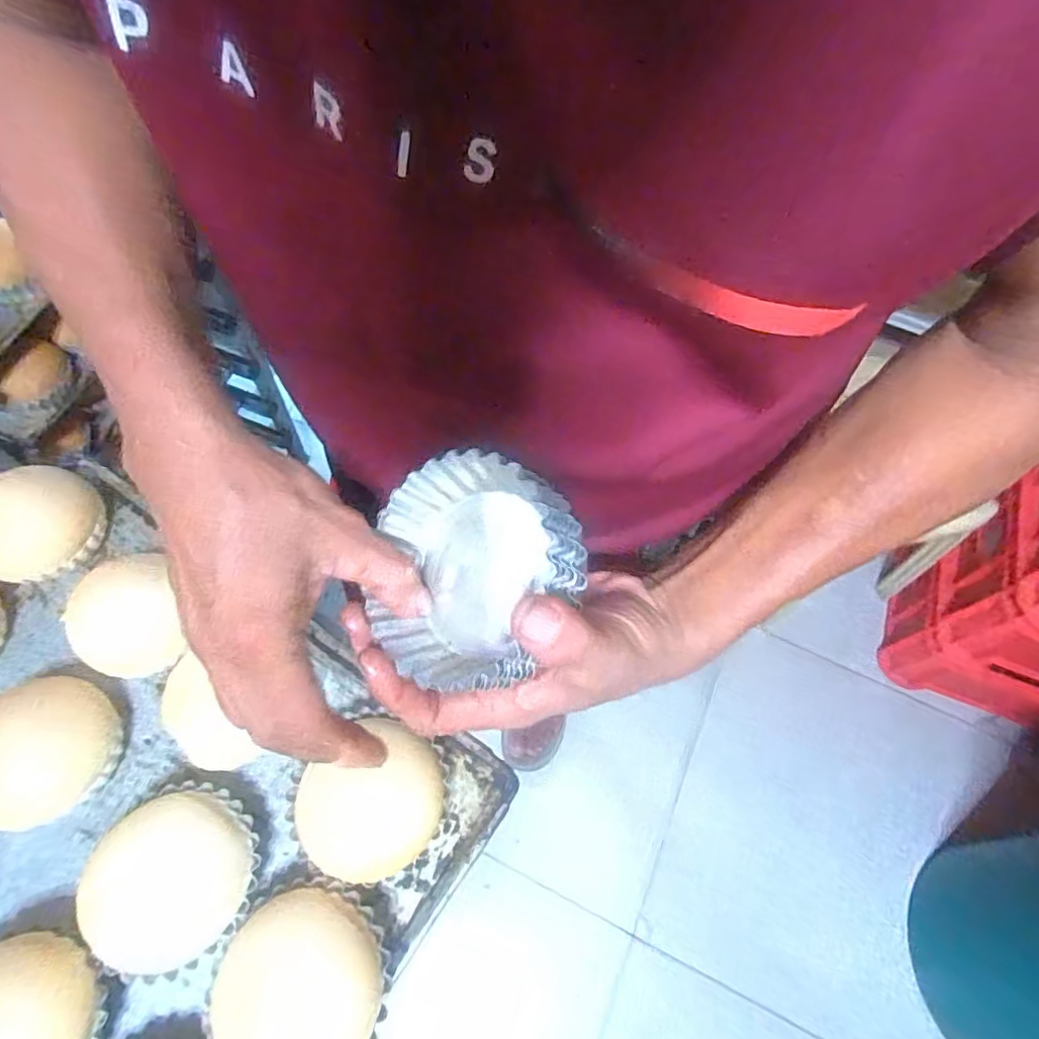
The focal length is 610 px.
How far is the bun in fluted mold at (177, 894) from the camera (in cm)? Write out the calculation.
Opposite edges: (168, 791), (168, 975)
Actual size ~ 11.1 cm
Apparent size = 975 - 791 = 184 px
Depth = focal length * actual size / apparent size = 610 * 11.1 / 184 = 36.8 cm
